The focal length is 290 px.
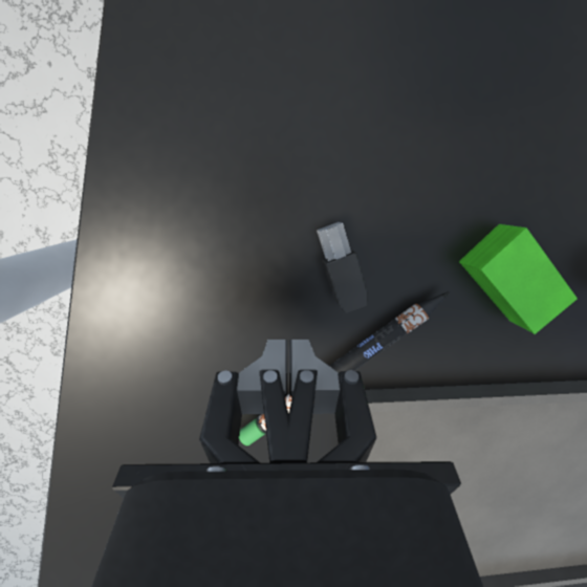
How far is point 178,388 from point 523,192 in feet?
0.694

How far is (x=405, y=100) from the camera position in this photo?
0.430ft

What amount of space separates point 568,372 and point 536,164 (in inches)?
5.44

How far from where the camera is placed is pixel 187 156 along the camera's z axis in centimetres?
13.0

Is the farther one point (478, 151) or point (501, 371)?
point (501, 371)

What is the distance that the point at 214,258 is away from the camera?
0.477 feet

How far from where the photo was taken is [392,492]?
0.062 m

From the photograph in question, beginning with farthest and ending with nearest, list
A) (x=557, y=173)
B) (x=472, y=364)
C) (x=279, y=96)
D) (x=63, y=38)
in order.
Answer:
1. (x=63, y=38)
2. (x=472, y=364)
3. (x=557, y=173)
4. (x=279, y=96)

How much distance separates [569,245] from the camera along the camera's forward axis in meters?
0.162

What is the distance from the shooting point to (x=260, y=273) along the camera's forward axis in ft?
0.493

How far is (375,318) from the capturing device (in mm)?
165

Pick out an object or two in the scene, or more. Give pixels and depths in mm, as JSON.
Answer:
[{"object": "tray", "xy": [502, 470], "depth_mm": 212}, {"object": "pen", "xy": [362, 353], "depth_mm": 161}, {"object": "block", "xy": [518, 277], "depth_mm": 146}]

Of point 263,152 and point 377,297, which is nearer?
point 263,152

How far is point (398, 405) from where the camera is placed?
0.562 feet

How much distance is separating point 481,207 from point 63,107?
44.09 inches

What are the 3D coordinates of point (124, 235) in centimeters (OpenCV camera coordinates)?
(-7.9, -2.7, 13.8)

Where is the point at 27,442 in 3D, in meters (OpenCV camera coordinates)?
(-1.061, 0.596, 1.176)

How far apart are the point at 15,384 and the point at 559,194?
1.546 m
